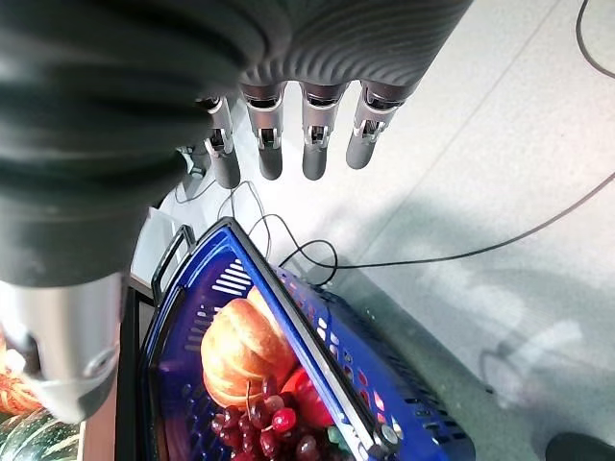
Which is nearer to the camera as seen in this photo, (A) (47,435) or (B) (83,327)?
(B) (83,327)

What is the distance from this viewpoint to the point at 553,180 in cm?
52.1

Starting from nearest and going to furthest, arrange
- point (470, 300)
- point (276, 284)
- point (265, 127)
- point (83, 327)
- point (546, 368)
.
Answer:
point (83, 327)
point (265, 127)
point (276, 284)
point (546, 368)
point (470, 300)

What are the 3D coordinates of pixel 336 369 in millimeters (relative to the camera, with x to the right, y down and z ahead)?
(37, 102, 249)

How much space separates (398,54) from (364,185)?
0.752m

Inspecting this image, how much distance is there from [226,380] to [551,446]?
1.528 ft

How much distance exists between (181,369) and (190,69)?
1.870 feet

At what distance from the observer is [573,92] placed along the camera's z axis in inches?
21.22

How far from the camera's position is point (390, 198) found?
0.733 meters

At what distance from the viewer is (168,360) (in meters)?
0.529

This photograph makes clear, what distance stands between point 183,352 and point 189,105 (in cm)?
57.0

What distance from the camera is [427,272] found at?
0.616 metres

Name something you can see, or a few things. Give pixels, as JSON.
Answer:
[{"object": "orange pumpkin", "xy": [239, 351]}]

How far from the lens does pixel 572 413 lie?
1.378 feet

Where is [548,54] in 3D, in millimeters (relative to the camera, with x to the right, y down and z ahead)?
(497, -367, 587)

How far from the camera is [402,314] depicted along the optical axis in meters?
0.625

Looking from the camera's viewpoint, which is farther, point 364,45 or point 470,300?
point 470,300

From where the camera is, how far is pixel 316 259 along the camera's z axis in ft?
2.766
